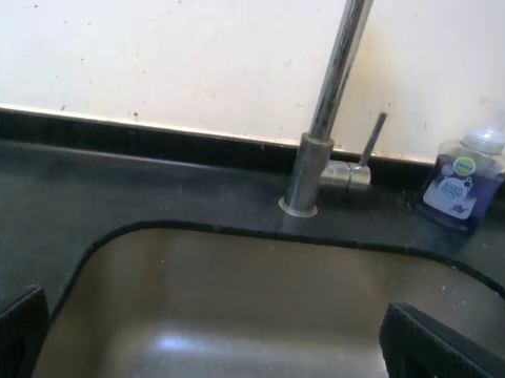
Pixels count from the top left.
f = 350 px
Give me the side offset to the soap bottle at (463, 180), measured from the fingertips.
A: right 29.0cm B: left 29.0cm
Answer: A
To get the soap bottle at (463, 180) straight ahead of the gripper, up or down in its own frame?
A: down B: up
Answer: A
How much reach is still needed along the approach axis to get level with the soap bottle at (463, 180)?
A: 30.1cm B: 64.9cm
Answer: A
